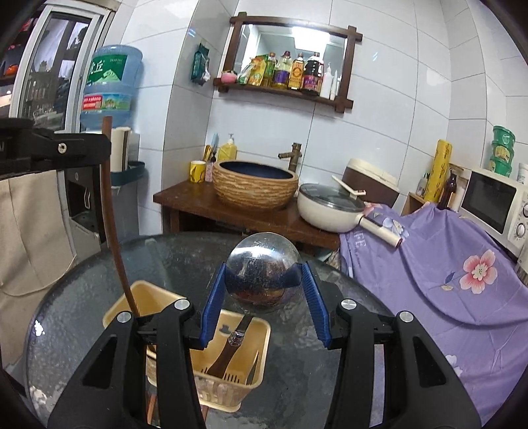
(1) Work out whether the lidded white pan or the wooden stand is the more distant one.
Solution: the wooden stand
(2) Wider than 0.021 m? I mean the metal spoon. Write 1 for yes and 0 for no.
Solution: 1
(3) In this picture, how far from the camera is the metal spoon? (Unit: metres) Round it.
Solution: roughly 0.12 m
(4) The purple floral cloth at pixel [429, 257] and the woven basin at pixel [256, 185]: distance? (Unit: metres) Round it.
Solution: roughly 0.74 m
(5) Work out how far the purple floral cloth is from the camera's viewpoint. (Unit: metres) Round it.
Solution: roughly 0.58 m
